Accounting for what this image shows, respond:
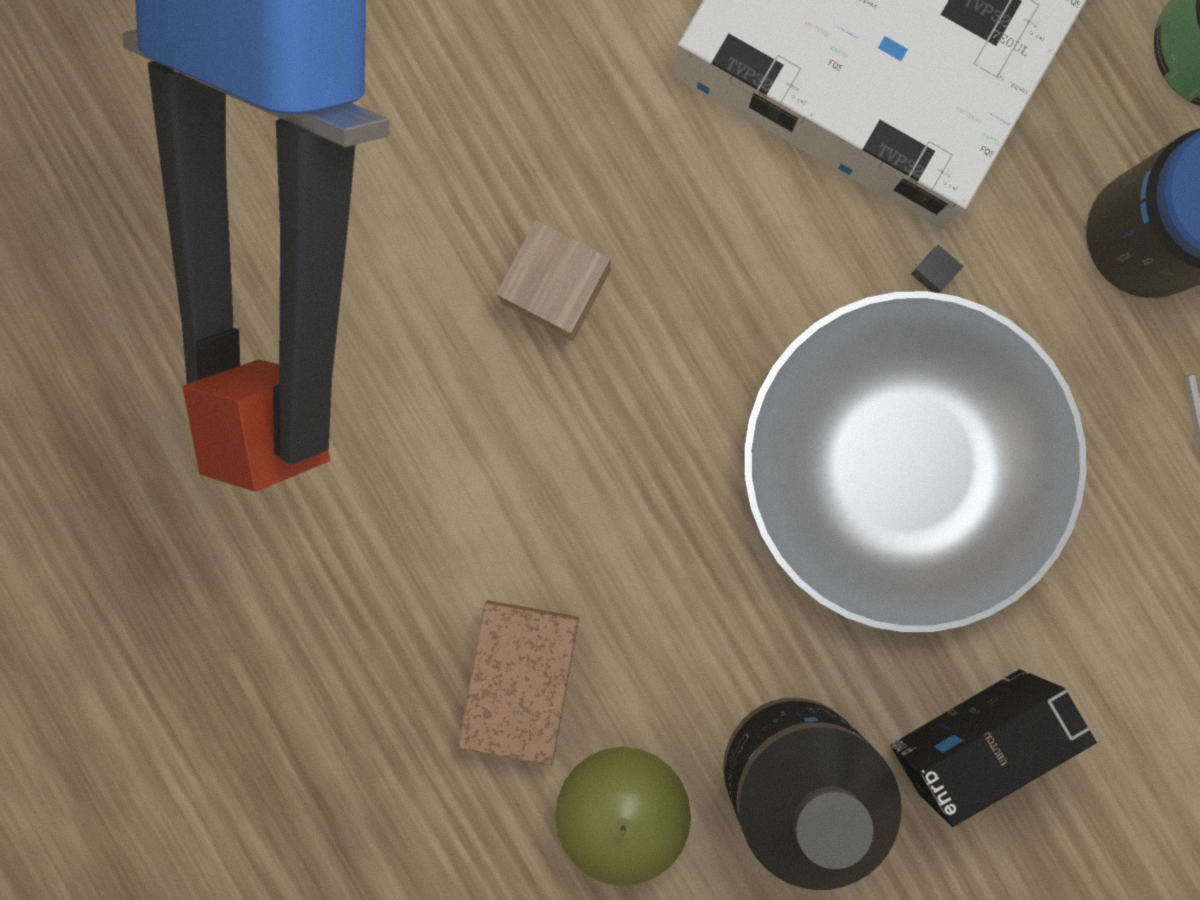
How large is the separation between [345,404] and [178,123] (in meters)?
0.27

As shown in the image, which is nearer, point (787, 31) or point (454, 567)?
point (787, 31)

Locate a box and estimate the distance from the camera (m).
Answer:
(992, 745), 0.720 m

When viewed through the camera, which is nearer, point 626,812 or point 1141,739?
point 626,812

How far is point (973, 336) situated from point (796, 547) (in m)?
0.13

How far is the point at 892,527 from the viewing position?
80.3 cm

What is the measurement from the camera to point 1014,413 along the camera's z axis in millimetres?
796

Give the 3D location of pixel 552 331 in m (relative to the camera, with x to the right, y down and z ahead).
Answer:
(-0.023, -0.058, 0.812)

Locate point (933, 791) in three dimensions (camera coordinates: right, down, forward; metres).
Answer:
(0.145, 0.149, 0.720)

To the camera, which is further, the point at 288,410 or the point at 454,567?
the point at 454,567

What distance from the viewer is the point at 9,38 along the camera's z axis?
82.0 cm

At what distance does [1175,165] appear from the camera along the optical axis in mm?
694

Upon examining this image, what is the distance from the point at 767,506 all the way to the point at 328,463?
21.5 centimetres

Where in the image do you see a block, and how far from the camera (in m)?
(554, 280), 0.773 m

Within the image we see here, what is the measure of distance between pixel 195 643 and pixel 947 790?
36.4cm

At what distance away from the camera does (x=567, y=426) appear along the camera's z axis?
81.0cm

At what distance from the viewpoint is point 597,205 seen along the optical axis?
81.4cm

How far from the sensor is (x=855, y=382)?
2.638 ft

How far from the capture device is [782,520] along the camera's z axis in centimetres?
78.8
